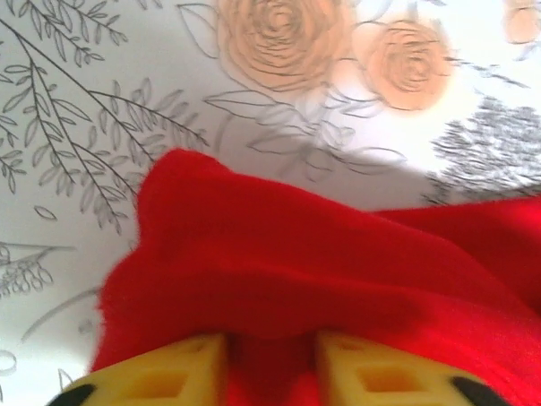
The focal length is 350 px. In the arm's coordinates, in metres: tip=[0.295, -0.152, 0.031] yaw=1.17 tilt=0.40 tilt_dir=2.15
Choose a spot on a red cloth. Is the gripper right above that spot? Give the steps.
Red cloth: at (271, 260)
Where the gripper would land: (272, 343)
Error right in the image ≈ 0.000 m
Error up in the image ≈ 0.023 m
Image right, in the arm's axes = (cos(yaw), sin(yaw)) = (cos(1.17), sin(1.17)) = (0.390, 0.921)
Image up, in the arm's axes = (-sin(yaw), cos(yaw)) = (-0.921, 0.390)
Move = error right × image right + error up × image up = 0.000 × (0.390, 0.921) + 0.023 × (-0.921, 0.390) = (-0.021, 0.009) m
Target = tip + move = (0.295, -0.152) + (-0.021, 0.009) = (0.274, -0.143) m
Distance to move = √((-0.021)² + 0.009²) = 0.023 m
Lined up (within 0.02 m)? 0.023 ≥ 0.02, so no
